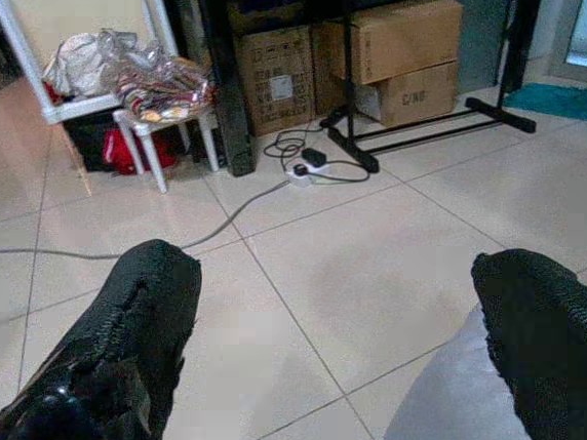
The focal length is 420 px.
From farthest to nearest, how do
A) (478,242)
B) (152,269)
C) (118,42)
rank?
1. (118,42)
2. (478,242)
3. (152,269)

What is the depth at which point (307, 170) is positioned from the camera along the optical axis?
1303 millimetres

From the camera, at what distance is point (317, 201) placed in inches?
48.23

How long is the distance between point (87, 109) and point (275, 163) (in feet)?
2.203

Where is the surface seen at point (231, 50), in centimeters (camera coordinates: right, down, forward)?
(-18.2, -49.9, 124.3)

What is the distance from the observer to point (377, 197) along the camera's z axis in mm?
1205

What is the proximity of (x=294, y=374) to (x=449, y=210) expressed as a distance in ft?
2.031

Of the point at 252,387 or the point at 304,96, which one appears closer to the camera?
the point at 252,387

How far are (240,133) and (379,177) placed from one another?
1.529ft

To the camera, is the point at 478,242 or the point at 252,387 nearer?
the point at 252,387

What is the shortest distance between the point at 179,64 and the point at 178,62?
13 mm

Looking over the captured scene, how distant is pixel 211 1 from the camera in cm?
116.4

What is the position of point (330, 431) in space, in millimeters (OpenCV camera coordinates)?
(62, 348, 679)

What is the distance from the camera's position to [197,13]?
1190 millimetres

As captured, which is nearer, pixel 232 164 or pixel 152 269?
pixel 152 269

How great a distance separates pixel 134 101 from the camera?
4.067 feet

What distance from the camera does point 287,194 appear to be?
1.279 metres

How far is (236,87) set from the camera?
4.248 feet

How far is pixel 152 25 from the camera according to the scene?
1675 millimetres

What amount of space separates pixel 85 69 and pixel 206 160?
1.679ft

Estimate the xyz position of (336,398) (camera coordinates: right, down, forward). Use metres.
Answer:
(0.075, 0.315, 0.726)

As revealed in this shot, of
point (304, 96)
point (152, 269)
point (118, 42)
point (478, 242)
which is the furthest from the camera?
point (304, 96)

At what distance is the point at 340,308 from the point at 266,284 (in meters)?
0.188
